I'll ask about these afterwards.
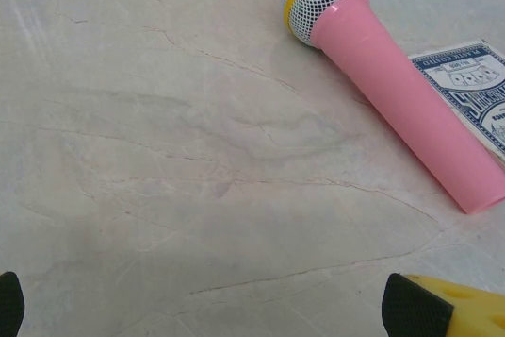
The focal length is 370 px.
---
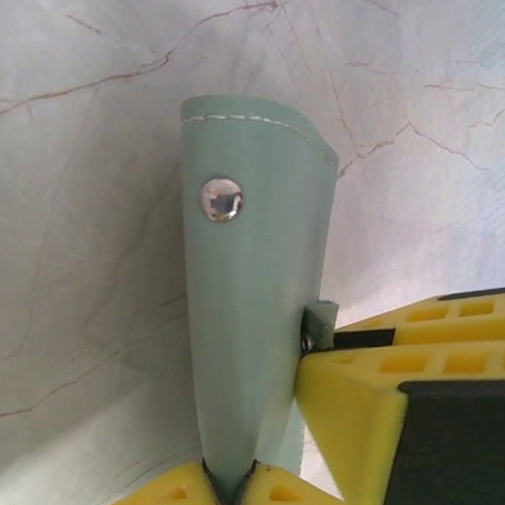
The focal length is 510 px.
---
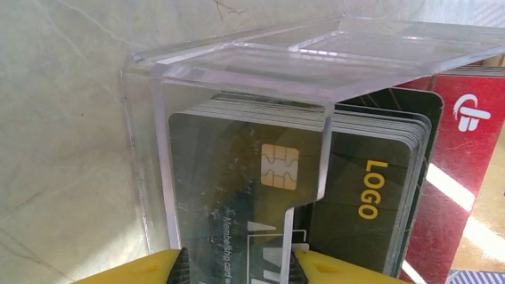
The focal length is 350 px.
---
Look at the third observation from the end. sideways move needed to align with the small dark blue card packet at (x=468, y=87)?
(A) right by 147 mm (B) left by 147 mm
A
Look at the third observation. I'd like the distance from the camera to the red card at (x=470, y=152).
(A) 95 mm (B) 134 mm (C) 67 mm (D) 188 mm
A
